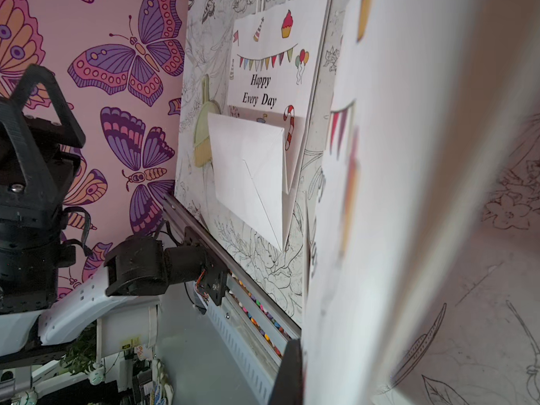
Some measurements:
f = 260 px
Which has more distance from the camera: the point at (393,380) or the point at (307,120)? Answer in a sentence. Depth comparison of the point at (307,120) and the point at (393,380): the farther is the point at (307,120).
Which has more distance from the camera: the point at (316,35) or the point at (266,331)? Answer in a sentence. Depth comparison of the point at (266,331) and the point at (316,35): the farther is the point at (266,331).
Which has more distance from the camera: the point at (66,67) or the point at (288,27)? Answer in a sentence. Depth comparison of the point at (288,27) and the point at (66,67): the farther is the point at (66,67).
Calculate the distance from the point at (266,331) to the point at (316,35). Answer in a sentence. The straight-line distance between the point at (266,331) and the point at (316,35) is 13.4 inches.
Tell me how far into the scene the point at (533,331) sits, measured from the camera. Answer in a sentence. The distance from the camera to the point at (533,331) is 5.2 inches.
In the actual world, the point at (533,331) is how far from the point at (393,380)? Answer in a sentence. The point at (533,331) and the point at (393,380) sit about 4.4 inches from each other.
